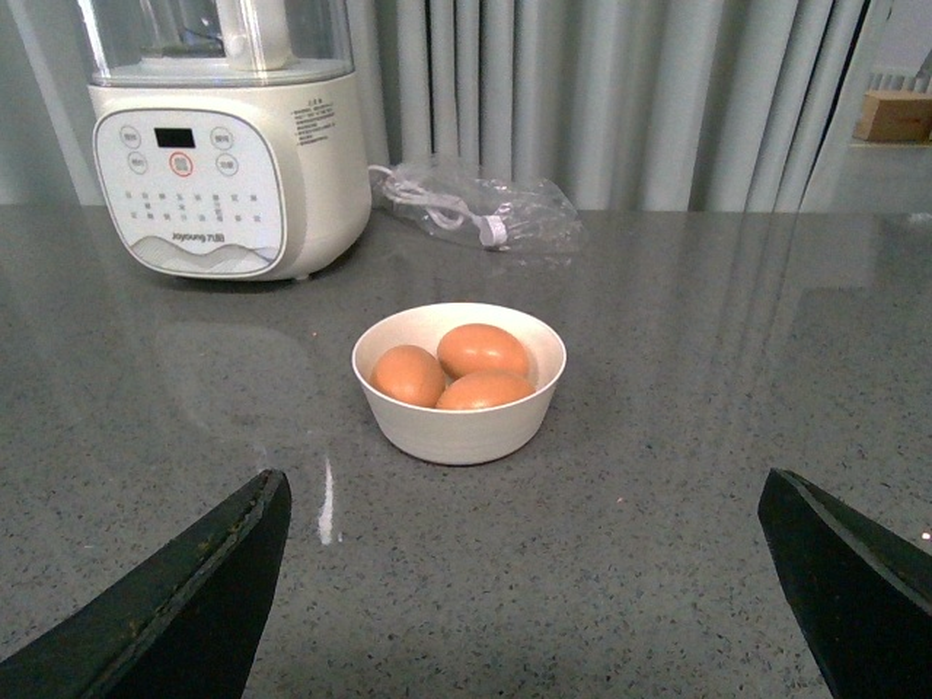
If the cream blender seen at x=226, y=137 gets towed away from the middle of the image, which side goes first, right or left? -> left
Suppose the picture is rotated 270 degrees counterclockwise. Is the cream blender seen at x=226, y=137 then in the top or bottom half? -> top
